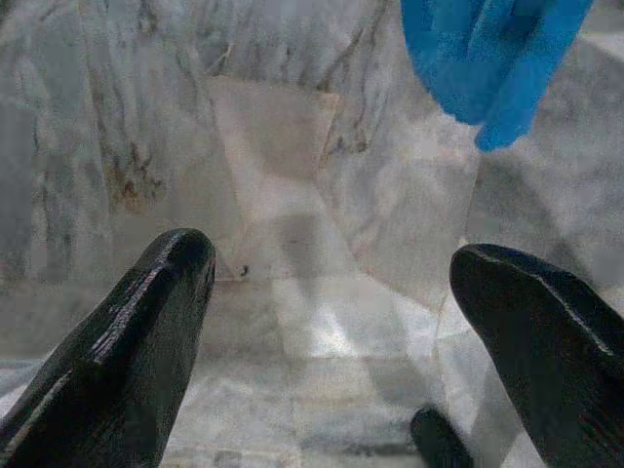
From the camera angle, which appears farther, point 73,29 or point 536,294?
point 73,29

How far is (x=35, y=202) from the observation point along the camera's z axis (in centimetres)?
94.5

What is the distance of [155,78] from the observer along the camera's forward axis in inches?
37.85

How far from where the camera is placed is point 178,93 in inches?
36.85

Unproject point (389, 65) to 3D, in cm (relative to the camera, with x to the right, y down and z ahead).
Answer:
(15.2, -36.1, 83.4)

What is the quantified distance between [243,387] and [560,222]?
2.121 ft

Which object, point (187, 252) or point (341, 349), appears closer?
point (187, 252)

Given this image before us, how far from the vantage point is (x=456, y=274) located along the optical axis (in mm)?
102

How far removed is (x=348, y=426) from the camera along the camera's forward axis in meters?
0.69

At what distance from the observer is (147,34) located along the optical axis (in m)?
1.00

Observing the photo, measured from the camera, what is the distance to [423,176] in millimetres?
762

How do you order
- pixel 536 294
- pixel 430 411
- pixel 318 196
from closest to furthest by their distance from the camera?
1. pixel 536 294
2. pixel 430 411
3. pixel 318 196

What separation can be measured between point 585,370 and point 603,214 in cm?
77.8

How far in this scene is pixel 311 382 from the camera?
0.72m

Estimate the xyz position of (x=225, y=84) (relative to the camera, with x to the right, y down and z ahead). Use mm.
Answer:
(-213, -353, 913)

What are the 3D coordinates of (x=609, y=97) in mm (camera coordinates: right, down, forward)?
(540, -257, 730)

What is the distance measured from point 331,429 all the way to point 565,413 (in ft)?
2.29

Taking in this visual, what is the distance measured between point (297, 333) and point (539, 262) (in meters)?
0.69

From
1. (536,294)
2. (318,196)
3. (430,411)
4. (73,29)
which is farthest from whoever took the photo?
(73,29)

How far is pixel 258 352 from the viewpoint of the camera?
2.461 ft

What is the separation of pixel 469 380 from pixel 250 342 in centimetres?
39.7

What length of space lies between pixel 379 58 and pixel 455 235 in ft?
1.36
